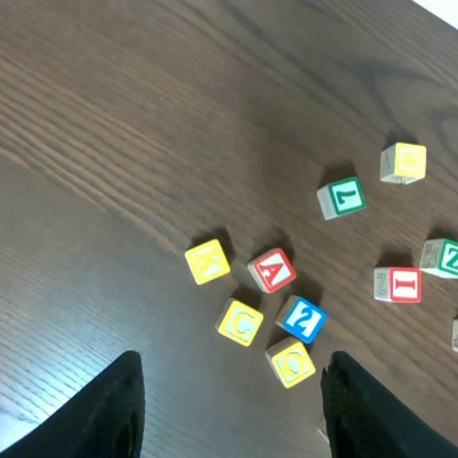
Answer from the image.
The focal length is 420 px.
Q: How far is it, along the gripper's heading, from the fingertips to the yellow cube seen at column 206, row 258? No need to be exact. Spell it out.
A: twenty-three centimetres
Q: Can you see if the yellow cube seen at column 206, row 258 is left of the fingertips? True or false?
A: true
